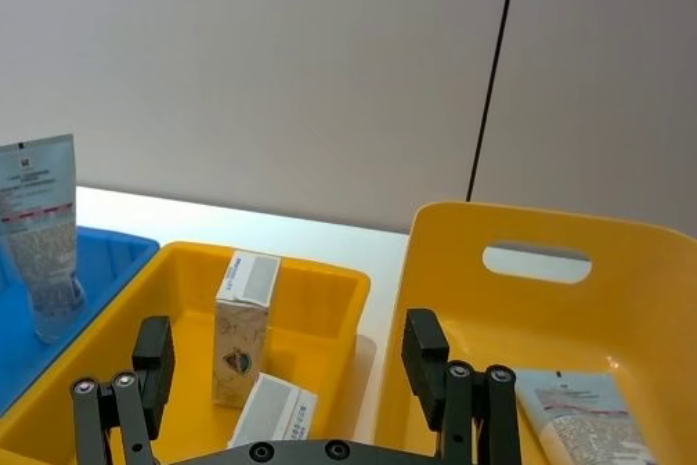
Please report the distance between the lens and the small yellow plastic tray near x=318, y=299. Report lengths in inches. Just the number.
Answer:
17.0
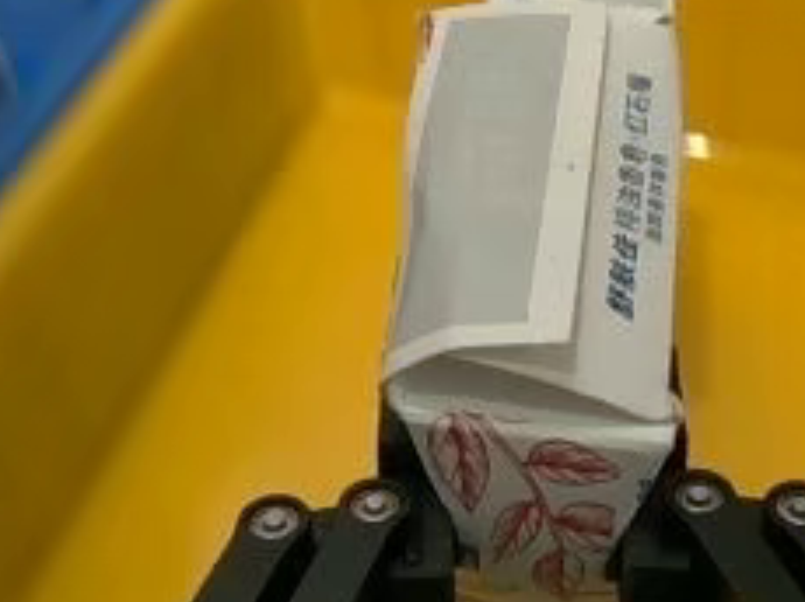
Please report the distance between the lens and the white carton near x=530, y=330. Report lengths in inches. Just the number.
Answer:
5.9
